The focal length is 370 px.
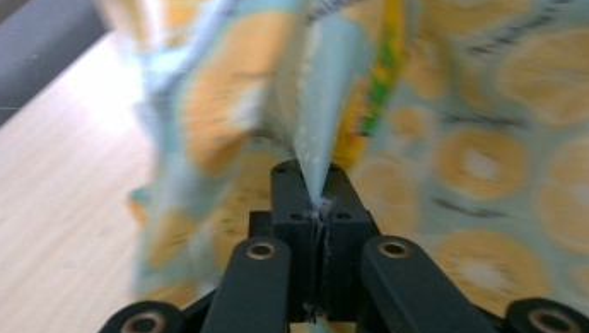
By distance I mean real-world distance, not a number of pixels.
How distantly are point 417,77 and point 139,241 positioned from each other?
0.659 feet

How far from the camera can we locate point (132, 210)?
0.850 feet

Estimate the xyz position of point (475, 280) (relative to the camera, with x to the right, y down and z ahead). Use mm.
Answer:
(86, 54, 180)

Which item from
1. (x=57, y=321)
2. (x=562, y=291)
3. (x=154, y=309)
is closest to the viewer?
(x=154, y=309)

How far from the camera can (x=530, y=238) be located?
18.2 cm

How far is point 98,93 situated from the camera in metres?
0.33

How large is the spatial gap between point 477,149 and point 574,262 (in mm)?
65

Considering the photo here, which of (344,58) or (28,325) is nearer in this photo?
(344,58)

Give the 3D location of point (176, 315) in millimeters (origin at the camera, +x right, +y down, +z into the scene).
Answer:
(-19, 24, 59)

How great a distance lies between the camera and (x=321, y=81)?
0.10m

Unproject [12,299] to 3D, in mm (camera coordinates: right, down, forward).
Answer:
(-200, 95, 249)

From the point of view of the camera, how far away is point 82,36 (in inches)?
60.04

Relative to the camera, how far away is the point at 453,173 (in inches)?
7.87

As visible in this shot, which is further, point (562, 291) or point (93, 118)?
point (93, 118)

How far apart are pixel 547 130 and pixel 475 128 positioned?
0.03 metres

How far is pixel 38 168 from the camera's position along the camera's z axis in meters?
0.31

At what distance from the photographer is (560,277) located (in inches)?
6.83

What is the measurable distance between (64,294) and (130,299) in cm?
5.6

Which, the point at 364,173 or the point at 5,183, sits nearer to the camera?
the point at 364,173

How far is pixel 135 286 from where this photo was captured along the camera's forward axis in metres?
0.23

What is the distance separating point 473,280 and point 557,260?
3.7 cm

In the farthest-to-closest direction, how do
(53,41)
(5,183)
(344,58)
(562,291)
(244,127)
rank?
(53,41), (5,183), (562,291), (244,127), (344,58)

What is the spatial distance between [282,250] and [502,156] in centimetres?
16.5
